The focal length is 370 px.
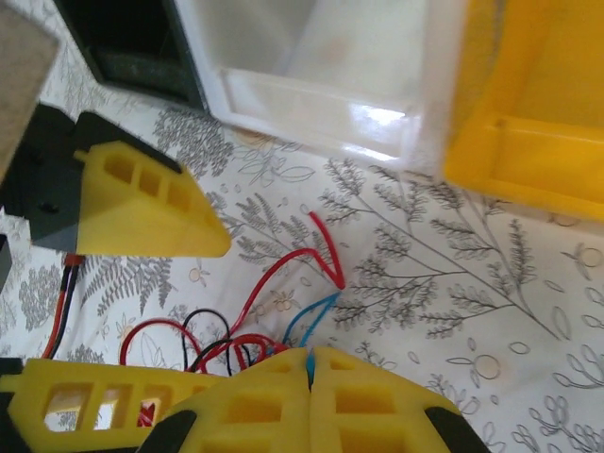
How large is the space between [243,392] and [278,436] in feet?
0.05

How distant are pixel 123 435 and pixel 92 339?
19.7 centimetres

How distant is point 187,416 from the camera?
6.2cm

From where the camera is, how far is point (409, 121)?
0.12 m

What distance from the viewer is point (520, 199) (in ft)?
0.39

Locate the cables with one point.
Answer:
[318, 318]

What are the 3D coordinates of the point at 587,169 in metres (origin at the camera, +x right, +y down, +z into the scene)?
(0.079, -0.016, 0.102)

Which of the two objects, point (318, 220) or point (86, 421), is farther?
point (318, 220)

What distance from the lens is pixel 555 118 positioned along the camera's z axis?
0.459 ft

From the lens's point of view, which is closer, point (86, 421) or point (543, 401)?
point (86, 421)

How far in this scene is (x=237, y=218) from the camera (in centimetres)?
21.2

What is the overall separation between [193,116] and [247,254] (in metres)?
0.11

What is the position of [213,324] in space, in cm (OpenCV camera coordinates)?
(-5.1, 5.5, 20.8)

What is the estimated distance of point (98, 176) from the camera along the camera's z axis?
0.383 ft

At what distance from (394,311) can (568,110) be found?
0.10 meters

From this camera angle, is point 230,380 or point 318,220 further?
point 318,220

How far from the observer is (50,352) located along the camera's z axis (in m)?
0.25

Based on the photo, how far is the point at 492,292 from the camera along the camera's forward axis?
0.474 feet
